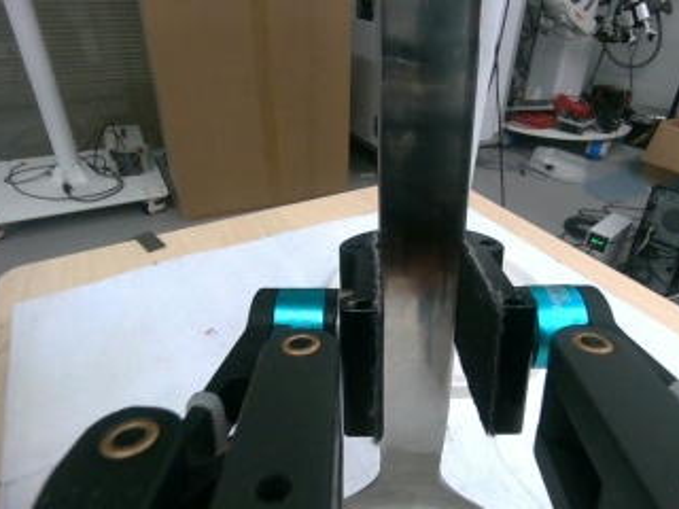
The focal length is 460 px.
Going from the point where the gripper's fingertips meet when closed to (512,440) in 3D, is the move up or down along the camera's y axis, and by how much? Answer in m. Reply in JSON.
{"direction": "down", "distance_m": 0.117}

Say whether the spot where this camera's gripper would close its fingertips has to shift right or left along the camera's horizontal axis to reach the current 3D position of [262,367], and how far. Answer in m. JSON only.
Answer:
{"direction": "left", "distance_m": 0.027}

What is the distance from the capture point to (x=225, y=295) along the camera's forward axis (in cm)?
43.9

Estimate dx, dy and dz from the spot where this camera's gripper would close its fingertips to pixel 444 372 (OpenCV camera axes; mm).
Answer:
(4, 15, -23)

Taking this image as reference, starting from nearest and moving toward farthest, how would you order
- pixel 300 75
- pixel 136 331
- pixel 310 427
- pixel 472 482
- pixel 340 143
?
pixel 310 427 → pixel 472 482 → pixel 136 331 → pixel 300 75 → pixel 340 143

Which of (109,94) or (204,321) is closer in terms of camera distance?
(204,321)

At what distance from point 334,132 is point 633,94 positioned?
216.9 cm

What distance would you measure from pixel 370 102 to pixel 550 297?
7.394 ft

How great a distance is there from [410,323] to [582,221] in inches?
81.53

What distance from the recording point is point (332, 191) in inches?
82.39

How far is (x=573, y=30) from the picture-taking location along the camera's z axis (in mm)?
2375

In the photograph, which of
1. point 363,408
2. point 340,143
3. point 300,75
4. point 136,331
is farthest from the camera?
point 340,143

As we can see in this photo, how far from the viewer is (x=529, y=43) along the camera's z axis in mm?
2690

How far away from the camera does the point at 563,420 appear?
69mm

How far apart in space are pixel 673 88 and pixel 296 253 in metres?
3.127

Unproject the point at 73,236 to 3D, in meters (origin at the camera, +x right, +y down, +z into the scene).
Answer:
(-0.980, -0.066, 1.756)

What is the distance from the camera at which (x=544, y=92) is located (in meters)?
2.747

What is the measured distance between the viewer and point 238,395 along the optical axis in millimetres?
76

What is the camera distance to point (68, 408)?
0.332 m

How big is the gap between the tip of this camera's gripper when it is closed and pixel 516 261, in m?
0.418

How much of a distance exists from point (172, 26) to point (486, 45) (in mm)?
1502

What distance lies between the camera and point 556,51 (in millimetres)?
2599

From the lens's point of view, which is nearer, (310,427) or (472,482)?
(310,427)

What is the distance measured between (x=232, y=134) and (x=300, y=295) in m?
1.782

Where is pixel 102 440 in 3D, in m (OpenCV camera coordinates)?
(-0.029, 0.023, 0.057)

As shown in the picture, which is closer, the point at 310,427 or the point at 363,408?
the point at 310,427

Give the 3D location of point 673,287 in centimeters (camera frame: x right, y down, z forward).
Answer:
(109.6, 10.8, 143.4)
